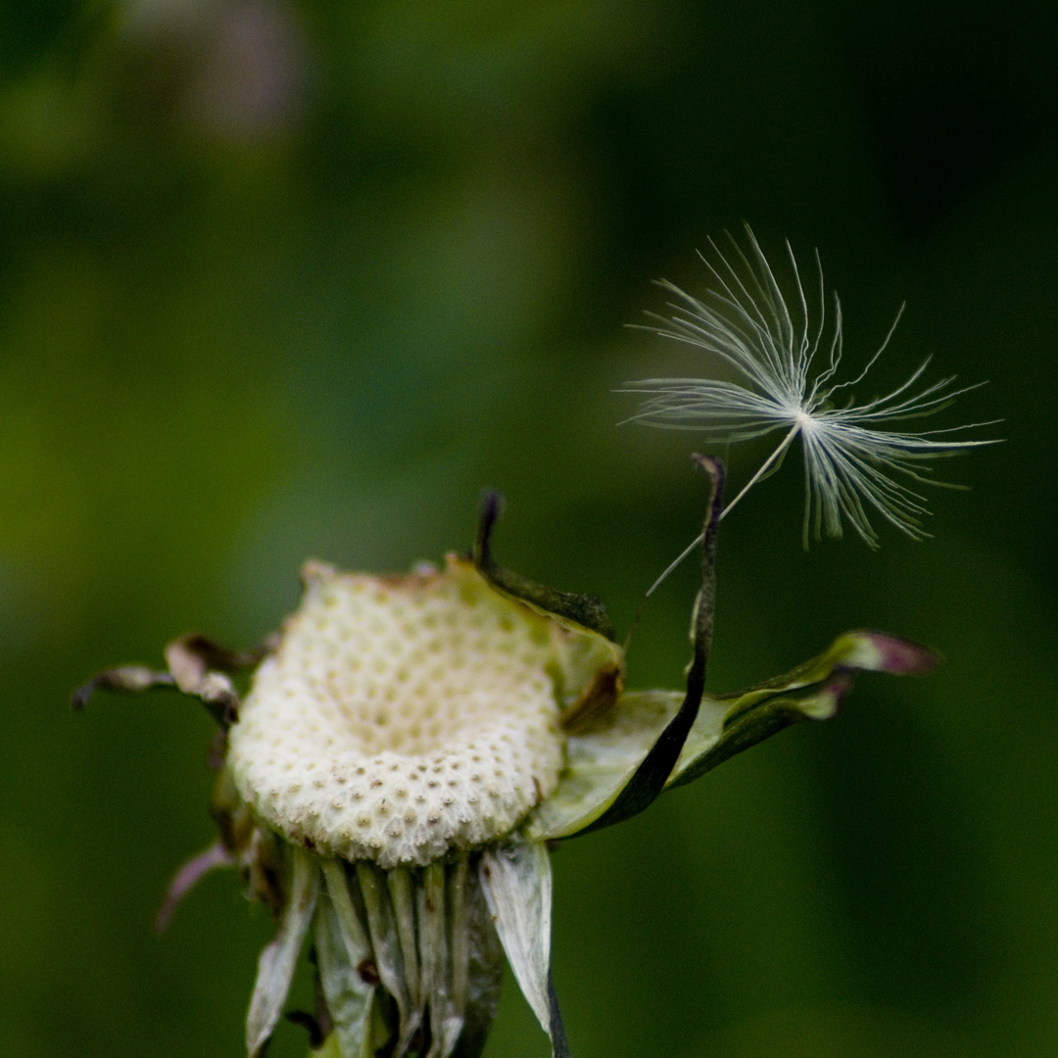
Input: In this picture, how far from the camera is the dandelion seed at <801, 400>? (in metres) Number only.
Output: 0.05
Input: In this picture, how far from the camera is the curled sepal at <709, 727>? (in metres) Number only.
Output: 0.04
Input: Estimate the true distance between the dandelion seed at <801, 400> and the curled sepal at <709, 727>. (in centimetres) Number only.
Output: 1
